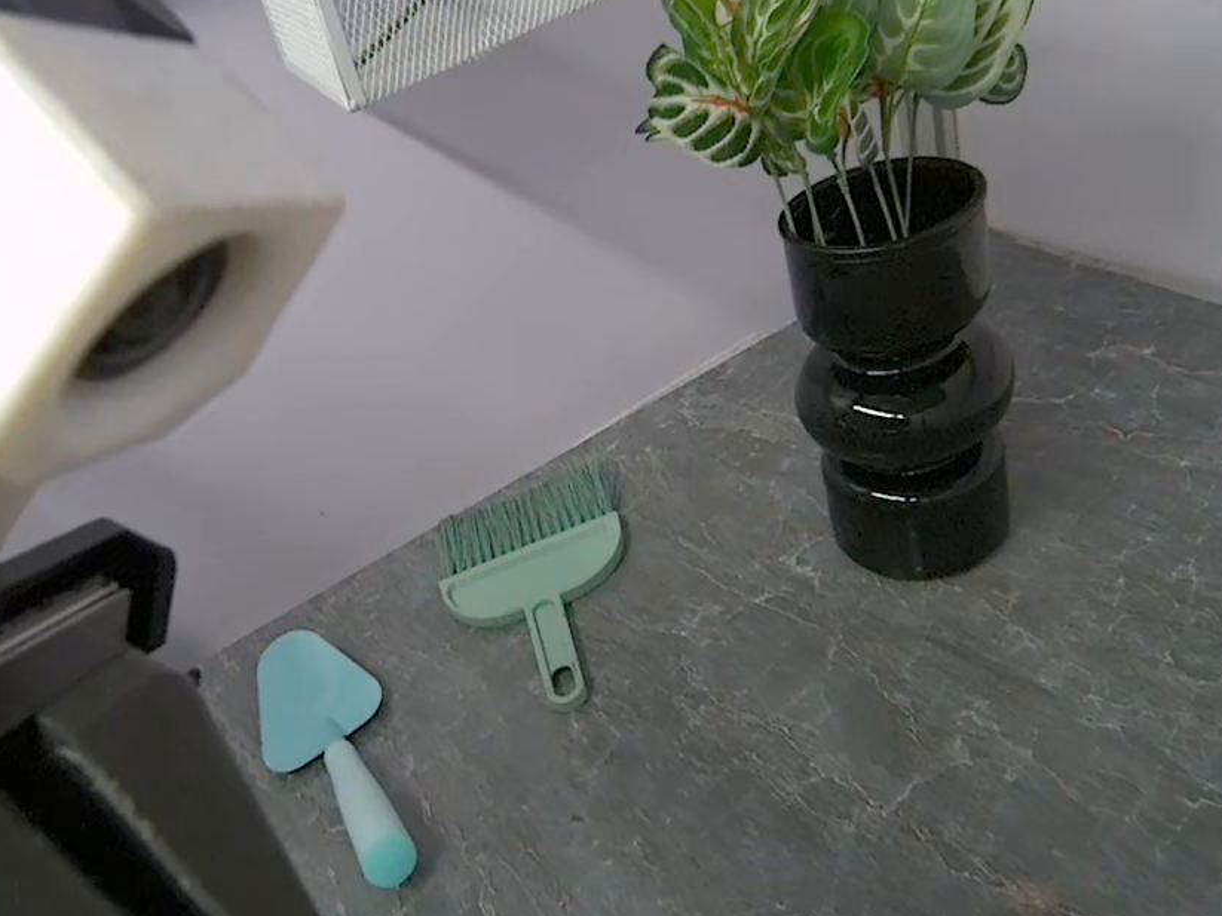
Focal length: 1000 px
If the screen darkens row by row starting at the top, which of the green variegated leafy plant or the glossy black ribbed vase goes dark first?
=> the green variegated leafy plant
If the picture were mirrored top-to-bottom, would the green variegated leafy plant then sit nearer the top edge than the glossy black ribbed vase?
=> no
